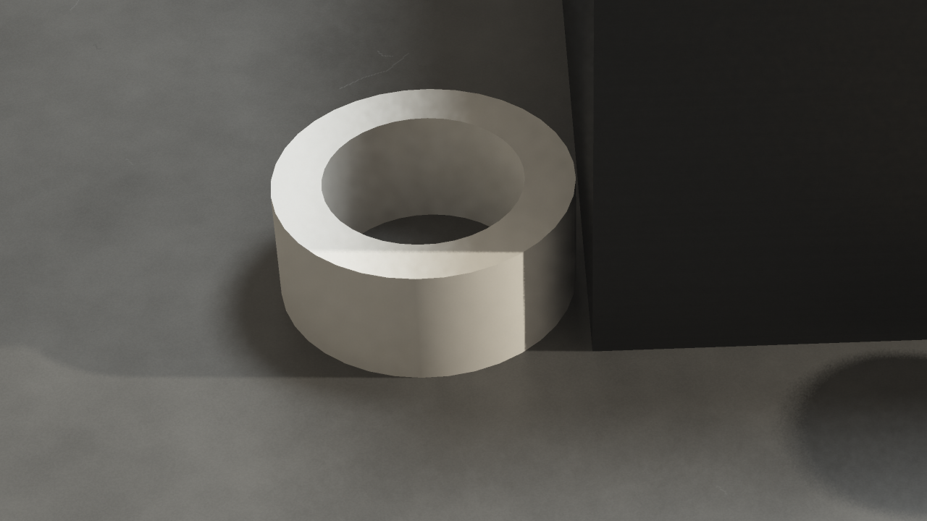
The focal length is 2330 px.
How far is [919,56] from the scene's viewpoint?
0.780 meters

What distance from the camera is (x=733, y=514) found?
0.800 meters

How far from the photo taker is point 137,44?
3.368ft

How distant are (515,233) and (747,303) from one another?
0.291 ft

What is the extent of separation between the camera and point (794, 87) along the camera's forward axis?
788mm

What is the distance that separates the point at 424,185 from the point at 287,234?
0.288 ft

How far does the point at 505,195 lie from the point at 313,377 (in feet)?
0.355

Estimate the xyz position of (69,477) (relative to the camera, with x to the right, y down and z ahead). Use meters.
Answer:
(-0.139, 0.077, 0.824)

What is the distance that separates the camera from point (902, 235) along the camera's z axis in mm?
831

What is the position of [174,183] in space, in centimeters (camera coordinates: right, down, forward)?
(-11.8, -3.1, 95.0)

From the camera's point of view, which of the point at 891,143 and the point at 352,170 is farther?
the point at 352,170

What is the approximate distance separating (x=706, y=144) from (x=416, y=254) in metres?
0.112

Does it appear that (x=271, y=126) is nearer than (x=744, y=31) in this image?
No

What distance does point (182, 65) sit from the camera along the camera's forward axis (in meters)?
1.013

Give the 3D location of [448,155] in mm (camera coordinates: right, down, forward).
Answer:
(-6, -41, 909)

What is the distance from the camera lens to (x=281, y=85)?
1000mm

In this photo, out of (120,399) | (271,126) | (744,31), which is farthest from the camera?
(271,126)

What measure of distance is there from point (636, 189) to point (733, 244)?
4.4 centimetres

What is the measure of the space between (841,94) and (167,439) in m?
0.268

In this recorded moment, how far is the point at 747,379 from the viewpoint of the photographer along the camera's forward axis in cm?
85.1

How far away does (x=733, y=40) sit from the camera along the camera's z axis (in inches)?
30.51

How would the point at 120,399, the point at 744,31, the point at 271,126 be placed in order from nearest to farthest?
the point at 744,31, the point at 120,399, the point at 271,126
